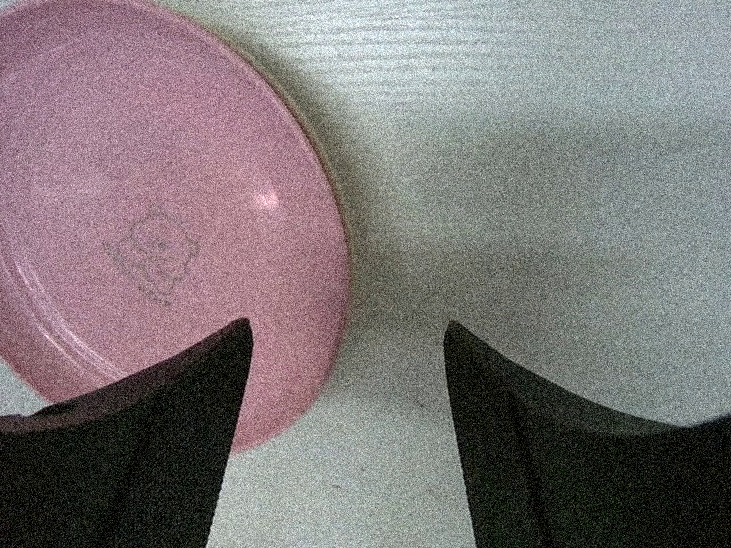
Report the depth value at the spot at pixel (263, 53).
181 mm.
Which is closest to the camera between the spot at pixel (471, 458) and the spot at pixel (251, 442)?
The spot at pixel (471, 458).
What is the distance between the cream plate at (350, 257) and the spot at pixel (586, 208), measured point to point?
97 mm.
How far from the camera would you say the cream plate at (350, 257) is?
189 mm.
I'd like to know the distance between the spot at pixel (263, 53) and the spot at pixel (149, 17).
42 mm.
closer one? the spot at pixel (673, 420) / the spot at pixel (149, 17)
The spot at pixel (149, 17).
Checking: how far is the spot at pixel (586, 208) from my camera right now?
176 mm.
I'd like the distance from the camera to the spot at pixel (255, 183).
197 mm.
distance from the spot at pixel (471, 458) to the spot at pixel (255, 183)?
144 mm.
